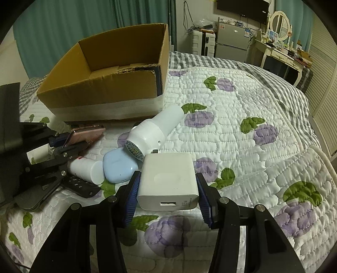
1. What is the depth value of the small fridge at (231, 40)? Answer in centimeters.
about 97.0 cm
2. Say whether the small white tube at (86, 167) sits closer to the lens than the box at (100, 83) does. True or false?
false
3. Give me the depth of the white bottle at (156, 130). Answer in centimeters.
about 15.7 cm
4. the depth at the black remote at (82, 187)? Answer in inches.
about 5.3 in
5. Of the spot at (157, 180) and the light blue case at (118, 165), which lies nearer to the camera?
the spot at (157, 180)
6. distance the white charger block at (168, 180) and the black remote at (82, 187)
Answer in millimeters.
about 125 mm
